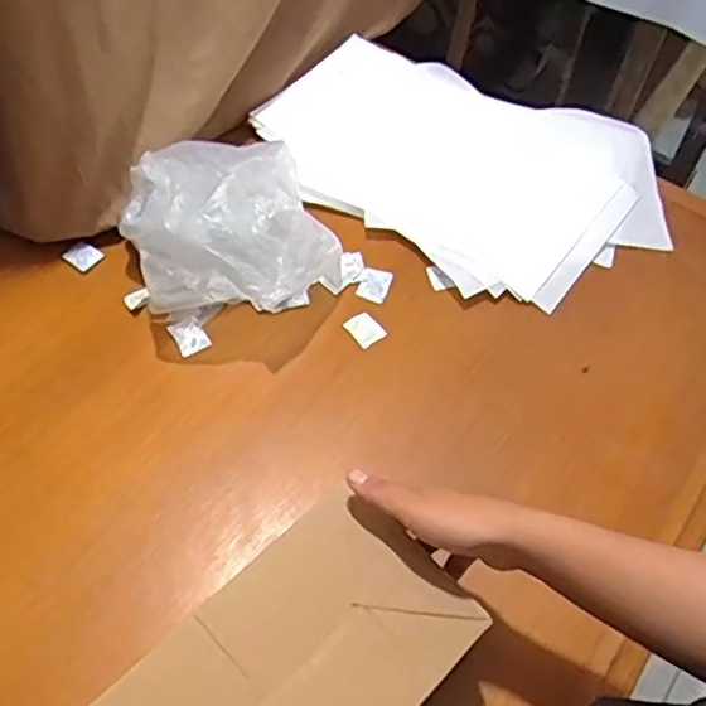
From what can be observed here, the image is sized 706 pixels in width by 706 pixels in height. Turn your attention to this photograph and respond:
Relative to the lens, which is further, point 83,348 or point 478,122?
point 478,122

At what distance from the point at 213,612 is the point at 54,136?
1.451ft

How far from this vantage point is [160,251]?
66.1 cm

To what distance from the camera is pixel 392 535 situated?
50.8cm

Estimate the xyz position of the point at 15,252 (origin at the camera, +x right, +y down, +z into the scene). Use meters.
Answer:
(-0.341, -0.101, 0.751)

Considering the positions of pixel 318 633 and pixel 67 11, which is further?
pixel 67 11

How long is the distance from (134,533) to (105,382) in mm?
151

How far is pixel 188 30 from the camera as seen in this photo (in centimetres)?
73.8

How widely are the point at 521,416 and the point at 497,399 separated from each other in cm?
2.8

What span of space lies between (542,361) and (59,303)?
47.5 cm

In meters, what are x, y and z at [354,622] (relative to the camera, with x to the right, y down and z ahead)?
(0.001, 0.175, 0.482)

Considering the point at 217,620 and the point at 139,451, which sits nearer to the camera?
the point at 217,620

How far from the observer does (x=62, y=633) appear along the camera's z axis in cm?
56.3

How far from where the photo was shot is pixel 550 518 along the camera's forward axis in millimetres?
448

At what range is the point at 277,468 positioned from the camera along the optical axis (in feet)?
2.132

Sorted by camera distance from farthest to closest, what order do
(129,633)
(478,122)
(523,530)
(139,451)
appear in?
(478,122), (139,451), (129,633), (523,530)

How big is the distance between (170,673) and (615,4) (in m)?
0.999

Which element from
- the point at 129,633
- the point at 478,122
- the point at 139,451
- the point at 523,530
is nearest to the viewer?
the point at 523,530

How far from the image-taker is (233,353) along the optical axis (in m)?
0.709

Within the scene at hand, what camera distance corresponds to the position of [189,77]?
2.483 feet

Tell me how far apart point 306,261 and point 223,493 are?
0.719ft

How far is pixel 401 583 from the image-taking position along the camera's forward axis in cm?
49.2

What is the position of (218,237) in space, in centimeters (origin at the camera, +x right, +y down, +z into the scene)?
(-11.7, -10.0, 64.5)
